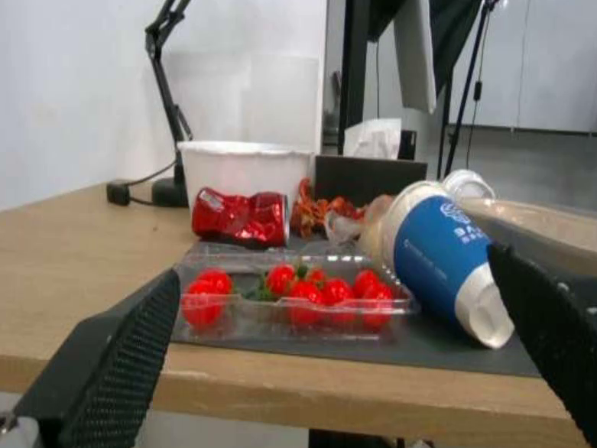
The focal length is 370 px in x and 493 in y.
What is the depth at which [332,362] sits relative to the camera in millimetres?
260

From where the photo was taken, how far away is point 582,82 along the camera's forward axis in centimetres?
241.0

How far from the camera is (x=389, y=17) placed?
1.194m

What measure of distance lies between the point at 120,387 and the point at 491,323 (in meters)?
0.269

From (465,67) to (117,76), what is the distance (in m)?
2.266

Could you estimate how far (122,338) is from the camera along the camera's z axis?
3.35 inches

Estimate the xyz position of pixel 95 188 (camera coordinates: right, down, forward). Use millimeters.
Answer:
(-421, -55, 778)

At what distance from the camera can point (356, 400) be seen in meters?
0.229

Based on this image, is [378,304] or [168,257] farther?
[168,257]

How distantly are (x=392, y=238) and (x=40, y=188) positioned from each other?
0.928 m

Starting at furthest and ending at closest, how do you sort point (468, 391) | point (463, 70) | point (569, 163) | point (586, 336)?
1. point (569, 163)
2. point (463, 70)
3. point (468, 391)
4. point (586, 336)

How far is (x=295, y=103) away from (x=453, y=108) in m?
2.069

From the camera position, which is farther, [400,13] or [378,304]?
[400,13]

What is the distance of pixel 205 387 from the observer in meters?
0.237

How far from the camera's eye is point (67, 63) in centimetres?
86.2

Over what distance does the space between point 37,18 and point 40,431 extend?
1028mm

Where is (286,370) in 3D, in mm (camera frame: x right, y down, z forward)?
(-7, 74, 249)

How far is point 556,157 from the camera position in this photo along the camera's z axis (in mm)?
2821

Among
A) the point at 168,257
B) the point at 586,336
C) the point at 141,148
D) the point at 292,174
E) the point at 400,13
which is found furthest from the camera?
the point at 400,13

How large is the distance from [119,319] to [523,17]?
2.905 metres

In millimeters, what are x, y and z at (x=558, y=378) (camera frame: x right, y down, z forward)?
(61, 27, 85)

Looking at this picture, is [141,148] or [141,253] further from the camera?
[141,148]

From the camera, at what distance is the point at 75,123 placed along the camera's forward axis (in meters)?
0.885
